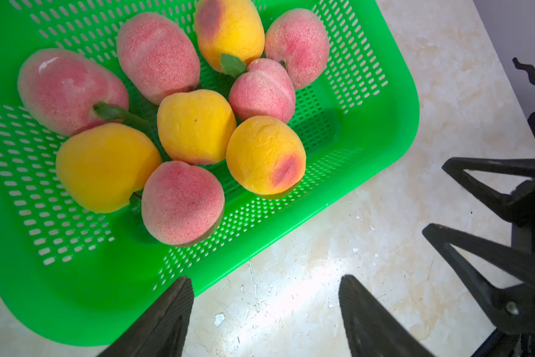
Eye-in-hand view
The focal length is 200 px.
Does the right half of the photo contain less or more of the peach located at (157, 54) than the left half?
less
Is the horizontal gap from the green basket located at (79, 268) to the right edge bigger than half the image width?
yes
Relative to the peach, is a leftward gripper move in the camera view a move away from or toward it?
toward
